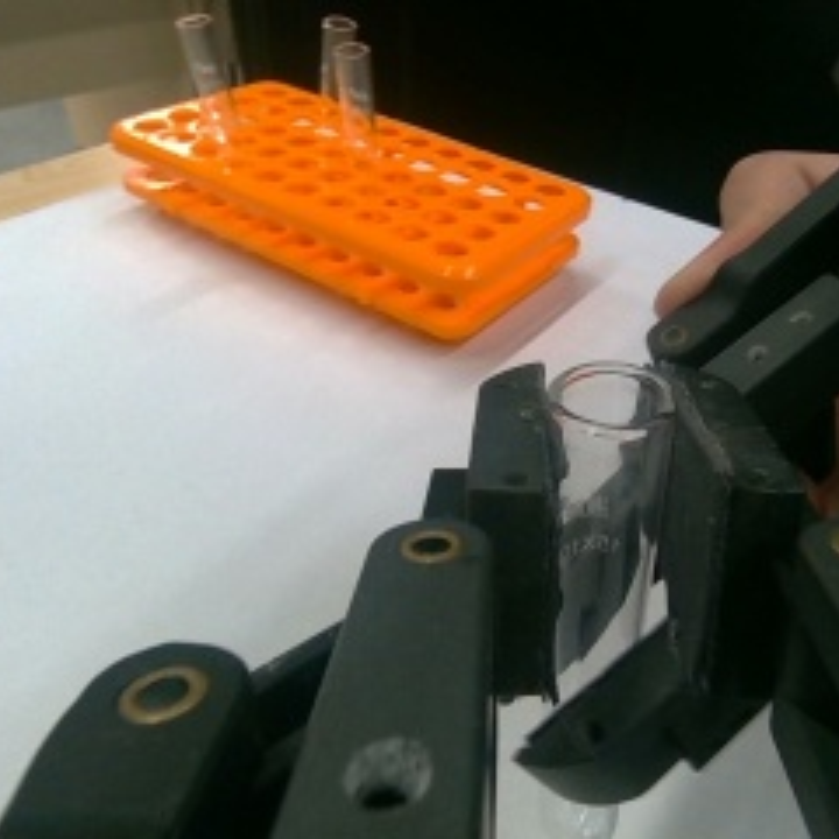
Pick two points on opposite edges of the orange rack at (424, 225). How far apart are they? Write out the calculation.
Physical span ~ 25.0 cm
Edges: (118, 125), (550, 275)
Span in pixels = sqrt((550 - 118)**2 + (275 - 125)**2) = 457 px
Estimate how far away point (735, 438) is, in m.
0.087
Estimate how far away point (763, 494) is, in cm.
7.6
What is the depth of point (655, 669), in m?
0.092
